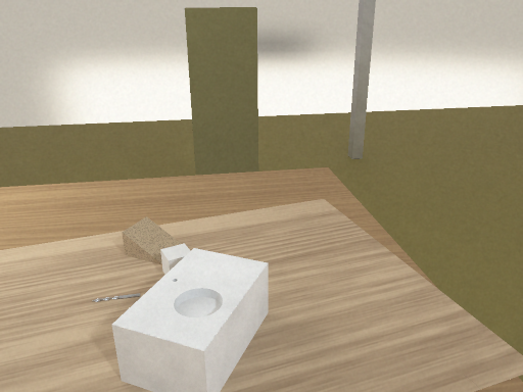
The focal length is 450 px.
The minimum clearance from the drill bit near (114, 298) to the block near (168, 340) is 0.058 m.
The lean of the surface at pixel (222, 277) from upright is 90 degrees.
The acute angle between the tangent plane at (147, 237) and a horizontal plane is 29 degrees.
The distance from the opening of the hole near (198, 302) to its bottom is 0.010 m.
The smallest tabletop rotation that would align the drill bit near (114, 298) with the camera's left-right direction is 12 degrees.
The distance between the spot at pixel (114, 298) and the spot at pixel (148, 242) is 0.102 m.
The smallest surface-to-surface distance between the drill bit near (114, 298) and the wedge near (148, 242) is 0.065 m.
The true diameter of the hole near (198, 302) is 0.043 m.
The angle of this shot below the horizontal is 23 degrees.
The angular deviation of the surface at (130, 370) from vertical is 0 degrees.
